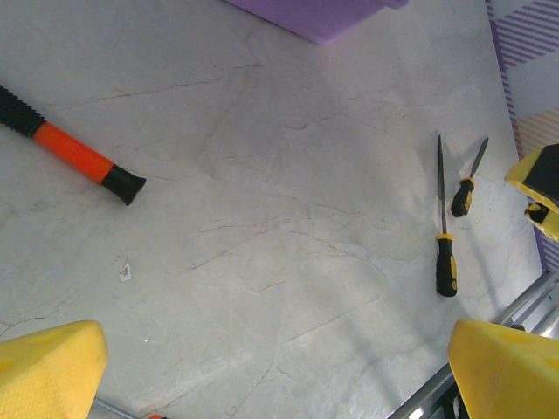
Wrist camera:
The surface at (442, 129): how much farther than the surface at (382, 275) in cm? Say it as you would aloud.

ten centimetres

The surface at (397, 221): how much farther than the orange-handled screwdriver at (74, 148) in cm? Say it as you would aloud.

sixteen centimetres

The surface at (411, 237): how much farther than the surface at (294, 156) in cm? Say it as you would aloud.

eight centimetres

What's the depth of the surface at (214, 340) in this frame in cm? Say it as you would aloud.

nineteen centimetres

